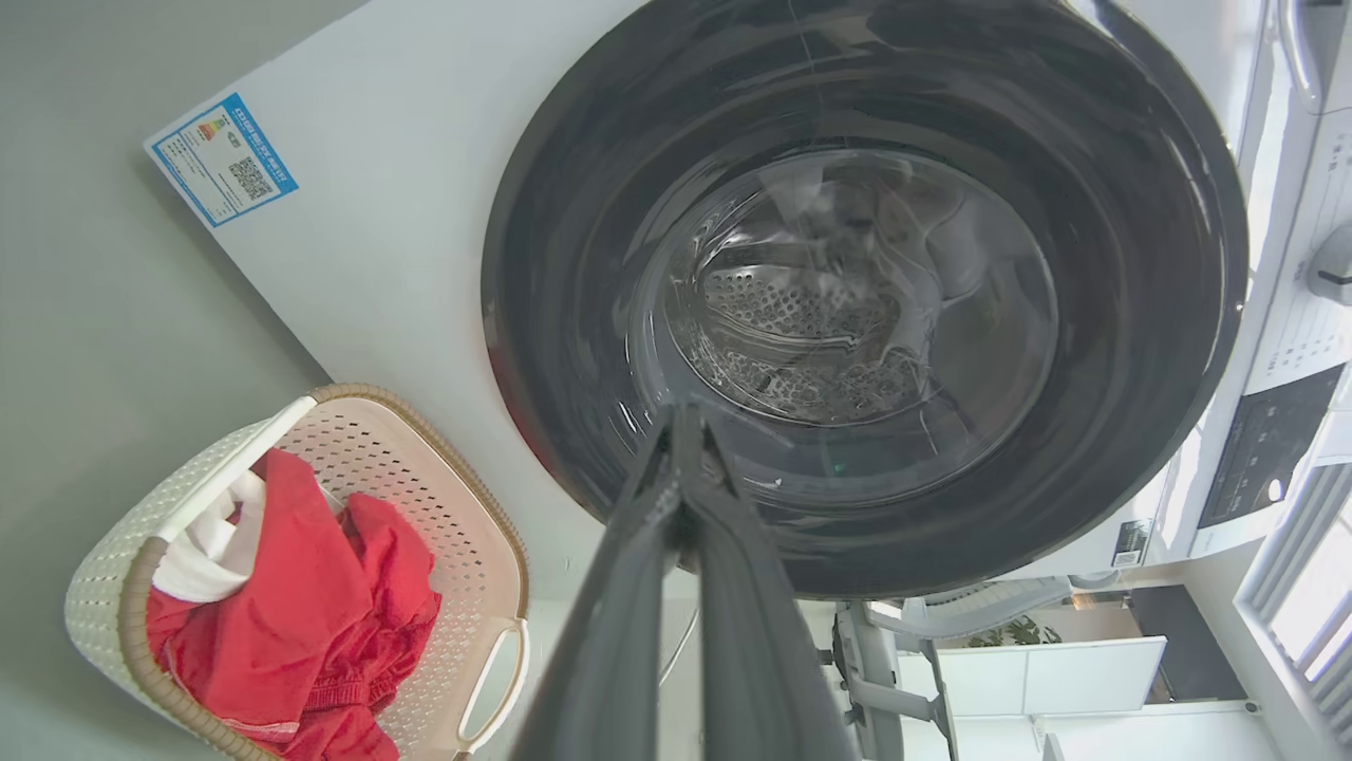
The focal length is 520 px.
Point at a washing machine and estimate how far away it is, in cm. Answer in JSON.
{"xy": [861, 220], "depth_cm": 32.5}
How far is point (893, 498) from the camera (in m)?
0.449
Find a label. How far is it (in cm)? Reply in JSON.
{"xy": [223, 162], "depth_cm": 34.6}
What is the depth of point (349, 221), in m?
0.357
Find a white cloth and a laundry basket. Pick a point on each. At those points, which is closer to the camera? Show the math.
White cloth: at (204, 572), depth ~ 32.2 cm
Laundry basket: at (373, 450), depth ~ 42.1 cm
Comparison: 32.2 < 42.1
Answer: white cloth
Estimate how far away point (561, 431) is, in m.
0.394
